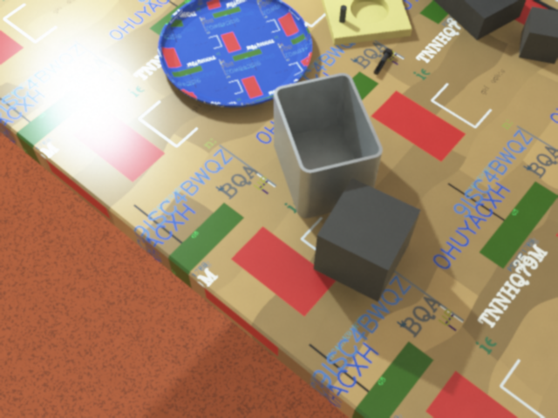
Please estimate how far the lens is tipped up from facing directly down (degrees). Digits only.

30

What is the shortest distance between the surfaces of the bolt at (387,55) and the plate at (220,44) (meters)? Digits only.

0.056

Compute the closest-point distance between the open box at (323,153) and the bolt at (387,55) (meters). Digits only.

0.063

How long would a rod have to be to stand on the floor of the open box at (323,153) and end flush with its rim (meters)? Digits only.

0.063

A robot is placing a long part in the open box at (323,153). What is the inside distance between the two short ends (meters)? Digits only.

0.076

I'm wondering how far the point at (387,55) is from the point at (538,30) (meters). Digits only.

0.130

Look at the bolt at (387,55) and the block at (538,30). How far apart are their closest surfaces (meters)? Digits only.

0.113

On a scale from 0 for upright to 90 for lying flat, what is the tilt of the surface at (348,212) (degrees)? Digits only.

90

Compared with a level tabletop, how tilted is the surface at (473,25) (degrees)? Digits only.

90

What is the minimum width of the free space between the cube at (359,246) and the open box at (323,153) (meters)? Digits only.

0.005

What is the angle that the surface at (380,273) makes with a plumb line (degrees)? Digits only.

0

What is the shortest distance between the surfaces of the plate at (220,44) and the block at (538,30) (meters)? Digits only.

0.186

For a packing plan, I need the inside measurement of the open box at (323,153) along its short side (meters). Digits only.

0.057

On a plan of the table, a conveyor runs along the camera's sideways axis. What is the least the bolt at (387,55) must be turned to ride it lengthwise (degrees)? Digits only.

62

